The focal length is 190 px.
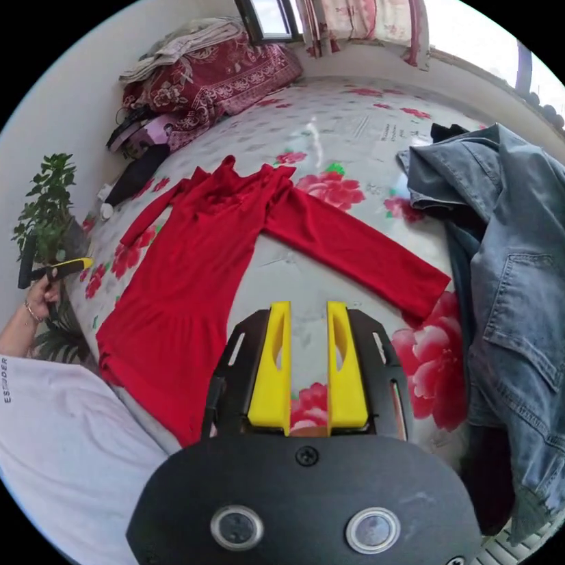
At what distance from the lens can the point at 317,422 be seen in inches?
8.07

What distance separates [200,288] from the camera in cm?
33.8

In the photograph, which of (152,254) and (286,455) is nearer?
(286,455)

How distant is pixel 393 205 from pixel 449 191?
0.382 ft

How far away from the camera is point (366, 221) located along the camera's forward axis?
326 mm

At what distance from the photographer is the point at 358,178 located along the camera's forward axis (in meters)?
0.384

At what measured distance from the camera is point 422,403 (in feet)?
0.587

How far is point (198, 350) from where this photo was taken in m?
0.288

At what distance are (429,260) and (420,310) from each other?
0.330 ft

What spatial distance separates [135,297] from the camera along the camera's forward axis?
37.1 centimetres

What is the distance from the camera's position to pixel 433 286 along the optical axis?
242 millimetres

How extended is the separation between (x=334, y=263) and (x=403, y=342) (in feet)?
0.523

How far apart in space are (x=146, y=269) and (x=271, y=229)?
0.317 meters

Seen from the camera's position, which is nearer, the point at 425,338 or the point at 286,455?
the point at 286,455

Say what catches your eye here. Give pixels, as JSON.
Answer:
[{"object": "denim jacket", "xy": [531, 280]}]

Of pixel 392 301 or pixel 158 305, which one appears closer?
pixel 392 301

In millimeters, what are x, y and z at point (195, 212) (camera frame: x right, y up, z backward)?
(-220, 180, -447)

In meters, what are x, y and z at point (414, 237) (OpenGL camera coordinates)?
(0.233, 0.089, -0.291)
